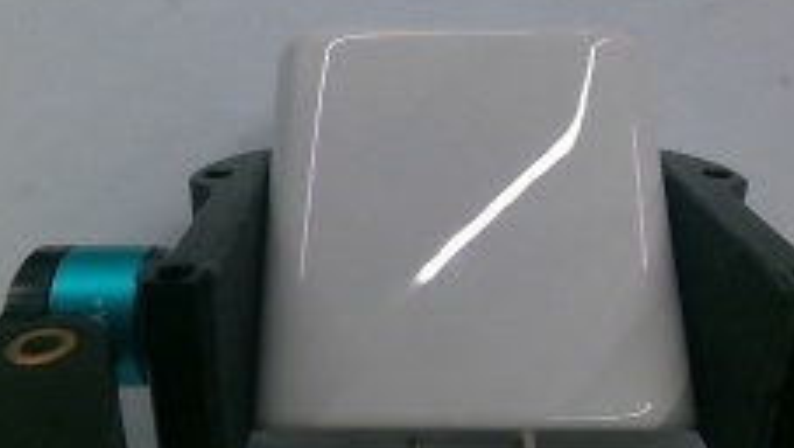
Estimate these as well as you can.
Input: Wider than 2 centimetres? I mean the small glossy white plug adapter. True or false?
Output: True.
Input: Where along the depth axis is the small glossy white plug adapter, counting from the camera? (in centimetres) Tell me briefly.
Output: In camera coordinates, the small glossy white plug adapter has a depth of 8.0 centimetres.
